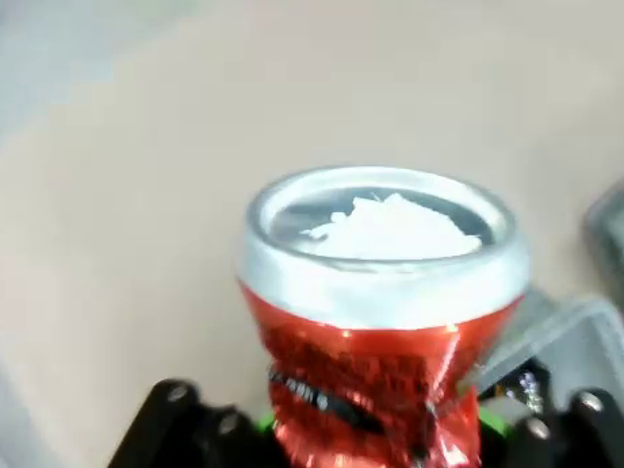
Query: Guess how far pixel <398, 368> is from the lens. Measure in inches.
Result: 3.7 in.
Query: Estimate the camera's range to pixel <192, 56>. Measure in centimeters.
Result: Around 37.0 cm.
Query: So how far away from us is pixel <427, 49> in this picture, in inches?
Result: 14.9 in.
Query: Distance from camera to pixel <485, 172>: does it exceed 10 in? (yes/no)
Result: yes
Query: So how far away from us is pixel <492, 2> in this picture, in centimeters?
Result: It's roughly 38.2 cm from the lens.
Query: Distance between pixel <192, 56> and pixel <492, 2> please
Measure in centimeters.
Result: That's roughly 26.2 cm.
